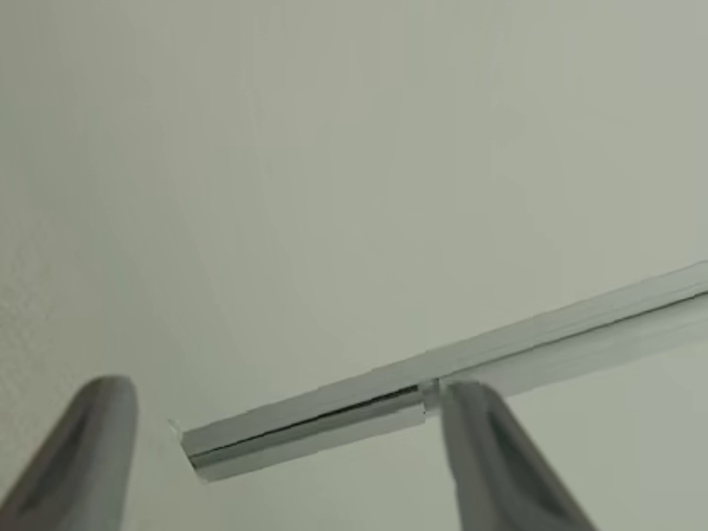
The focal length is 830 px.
(1) How far from the camera would you say the point at (308, 51) is? (in centimetres)
Solution: 67.1
(2) what is distance of the point at (501, 32) to the camera
(in centimetres)
Solution: 66.8
(3) Checking: how far is the point at (496, 459) from my camera right now? (in centimetres)
Solution: 9.2
(4) How far is the point at (705, 165) from me, looking through this camera? (in centimetres)
Solution: 70.0
(5) I'd like the distance from the camera to the point at (248, 86). (in centimetres)
Solution: 67.9
(6) What distance is the point at (10, 331) from the camera at? (in centimetres)
Solution: 32.1
